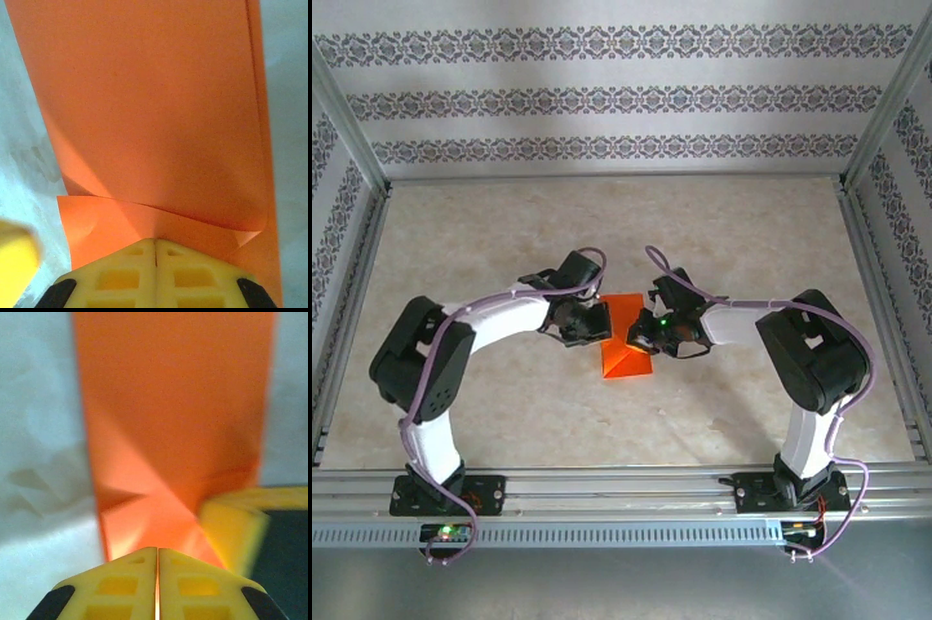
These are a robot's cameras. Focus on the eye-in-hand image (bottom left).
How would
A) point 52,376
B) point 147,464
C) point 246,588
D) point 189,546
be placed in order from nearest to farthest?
point 246,588, point 52,376, point 147,464, point 189,546

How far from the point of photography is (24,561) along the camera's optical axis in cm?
10.1

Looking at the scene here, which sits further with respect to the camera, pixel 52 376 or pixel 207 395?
pixel 207 395

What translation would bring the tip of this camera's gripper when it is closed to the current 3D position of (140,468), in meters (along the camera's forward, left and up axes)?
(0.019, 0.008, 0.034)

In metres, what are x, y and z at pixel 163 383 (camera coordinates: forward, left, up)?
(0.106, -0.004, 0.035)

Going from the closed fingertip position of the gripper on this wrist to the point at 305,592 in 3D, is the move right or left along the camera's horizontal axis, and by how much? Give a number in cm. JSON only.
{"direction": "right", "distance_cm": 5.8}

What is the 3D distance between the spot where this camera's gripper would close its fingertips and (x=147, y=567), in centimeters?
2.1

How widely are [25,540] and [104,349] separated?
79 millimetres

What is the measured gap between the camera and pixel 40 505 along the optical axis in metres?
0.097

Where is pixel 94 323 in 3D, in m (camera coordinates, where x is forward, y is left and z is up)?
(0.087, 0.021, 0.049)

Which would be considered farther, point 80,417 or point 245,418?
point 245,418

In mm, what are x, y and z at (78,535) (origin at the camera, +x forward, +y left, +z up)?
(108, 33, -30)

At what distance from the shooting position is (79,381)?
91mm

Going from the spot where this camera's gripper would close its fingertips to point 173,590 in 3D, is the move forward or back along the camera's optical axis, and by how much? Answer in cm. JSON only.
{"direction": "back", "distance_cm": 3.2}

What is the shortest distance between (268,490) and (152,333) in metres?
0.098

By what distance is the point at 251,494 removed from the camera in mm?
133

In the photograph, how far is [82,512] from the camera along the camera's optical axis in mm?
106

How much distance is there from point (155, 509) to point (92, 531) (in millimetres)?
31

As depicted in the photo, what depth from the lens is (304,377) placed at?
0.473ft

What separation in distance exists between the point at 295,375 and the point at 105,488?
0.398 ft

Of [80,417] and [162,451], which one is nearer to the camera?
[80,417]

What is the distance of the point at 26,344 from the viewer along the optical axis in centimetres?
8.0

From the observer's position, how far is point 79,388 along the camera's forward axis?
91mm

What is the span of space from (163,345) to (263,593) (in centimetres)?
9.2

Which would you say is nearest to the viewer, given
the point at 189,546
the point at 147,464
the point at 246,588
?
the point at 246,588

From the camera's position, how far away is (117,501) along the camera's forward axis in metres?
0.112

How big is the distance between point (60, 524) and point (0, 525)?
0.021 metres
